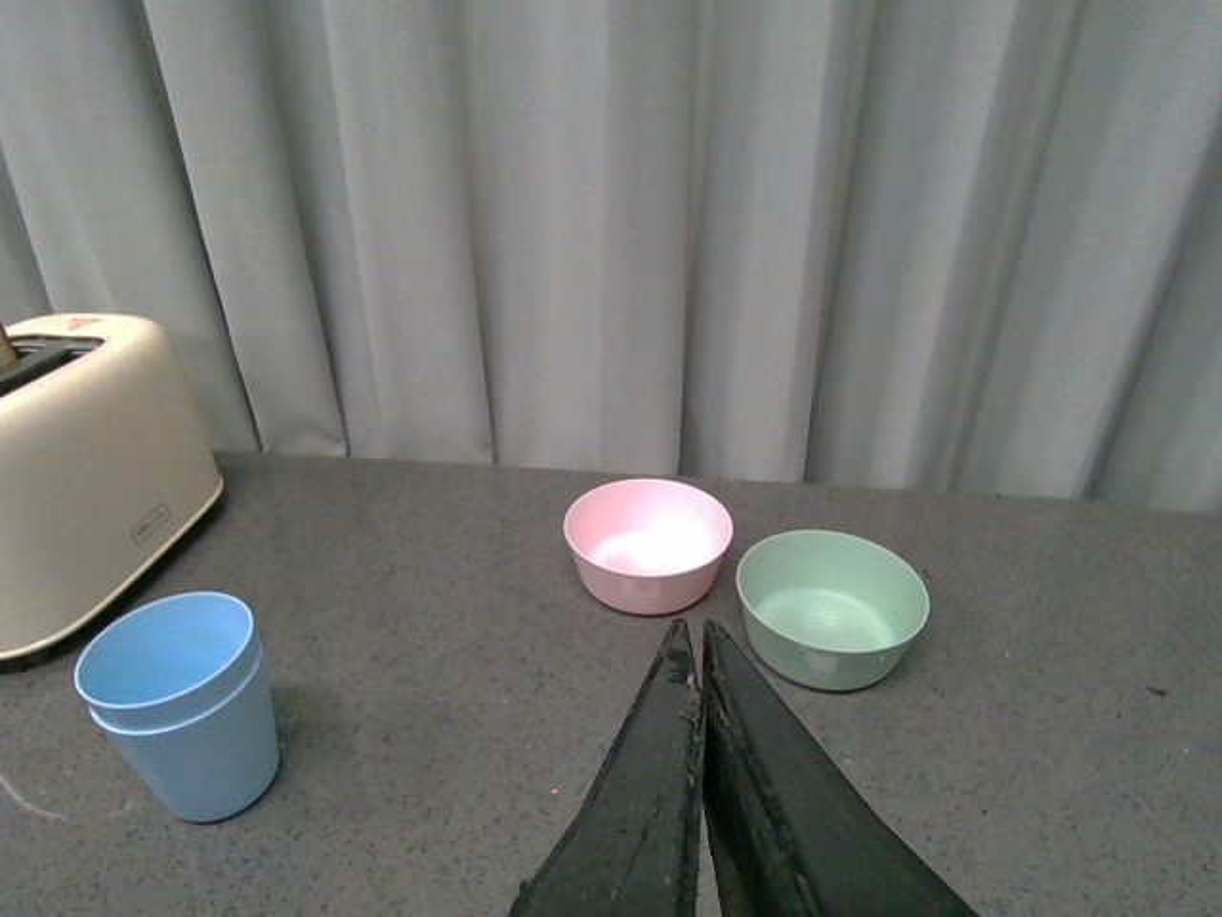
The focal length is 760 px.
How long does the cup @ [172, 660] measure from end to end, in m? 0.114 meters, roughly.
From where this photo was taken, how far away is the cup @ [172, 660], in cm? 38.1 centimeters.
